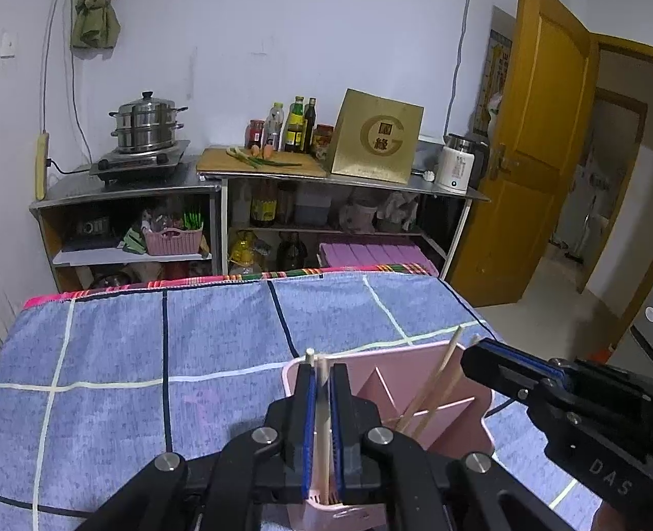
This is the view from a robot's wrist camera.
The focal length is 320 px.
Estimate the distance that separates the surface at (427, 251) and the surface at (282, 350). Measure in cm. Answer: Approx. 136.0 centimeters.
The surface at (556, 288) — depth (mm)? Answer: Approx. 2292 millimeters.
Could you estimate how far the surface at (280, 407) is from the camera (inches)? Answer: Approx. 3.6 inches.
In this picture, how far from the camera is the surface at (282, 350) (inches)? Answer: Approx. 15.0 inches.
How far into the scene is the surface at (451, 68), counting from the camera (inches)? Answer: Approx. 52.8 inches.
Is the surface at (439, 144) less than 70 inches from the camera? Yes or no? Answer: Yes.
